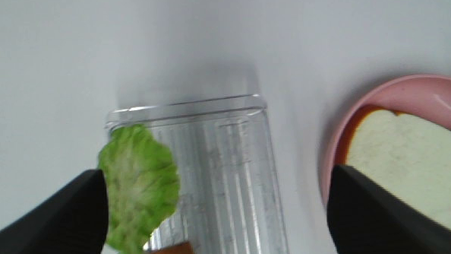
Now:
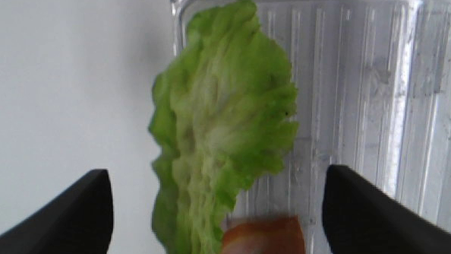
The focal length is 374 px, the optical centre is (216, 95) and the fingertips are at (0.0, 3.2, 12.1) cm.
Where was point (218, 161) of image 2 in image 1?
[137, 207]
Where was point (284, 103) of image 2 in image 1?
[170, 175]
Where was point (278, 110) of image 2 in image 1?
[168, 179]
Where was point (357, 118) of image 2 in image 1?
[210, 180]
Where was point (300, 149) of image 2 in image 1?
[184, 201]
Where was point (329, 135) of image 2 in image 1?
[199, 191]
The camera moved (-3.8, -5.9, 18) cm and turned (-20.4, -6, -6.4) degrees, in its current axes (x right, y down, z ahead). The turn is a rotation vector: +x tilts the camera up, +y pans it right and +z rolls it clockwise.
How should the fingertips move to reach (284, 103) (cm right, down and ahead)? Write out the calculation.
Match in image 1: (170, 175)
Lens distortion: small
With the camera's turn undone = (170, 175) rotated by (20.4, 6, 6.4) degrees = (209, 37)
Shift in x = 209 - 284 = -75 px
Pixels from centre = 209 - 216 = -7 px
Depth = (focal length · move right - pixels from centre · move ahead) / shift = (374 · (-3.8) - (-7) · 18) / (-75) = (-1421.2 - (-126)) / (-75) = -1295.2 / (-75) = 17.3 cm
Right of the camera = (x - centre x) · depth / focal length = (284 - 216) · 17.3 / 374 = 3.1 cm
Down from the camera = (y - centre y) · depth / focal length = (103 - 95) · 17.3 / 374 = 0.4 cm
From the fingertips = (right, down, depth) - fingertips = (3.1, 0.4, 17.3) - (0.0, 3.2, 12.1) = (3.1, -2.8, 5.2) cm
Is that point where the fingertips would close? no
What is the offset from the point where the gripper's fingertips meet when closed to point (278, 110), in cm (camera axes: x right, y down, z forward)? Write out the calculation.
Match in image 1: (168, 179)
Lens distortion: small
With the camera's turn undone = (168, 179) rotated by (20.4, 6, 6.4) degrees = (207, 41)
Shift in x = 207 - 278 = -71 px
Pixels from centre = 207 - 216 = -9 px
Depth = (focal length · move right - pixels from centre · move ahead) / shift = (374 · (-3.8) - (-9) · 18) / (-71) = (-1421.2 - (-162)) / (-71) = -1259.2 / (-71) = 17.7 cm
Right of the camera = (x - centre x) · depth / focal length = (278 - 216) · 17.7 / 374 = 2.9 cm
Down from the camera = (y - centre y) · depth / focal length = (110 - 95) · 17.7 / 374 = 0.7 cm
From the fingertips = (right, down, depth) - fingertips = (2.9, 0.7, 17.7) - (0.0, 3.2, 12.1) = (2.9, -2.5, 5.6) cm
Is that point where the fingertips would close? no
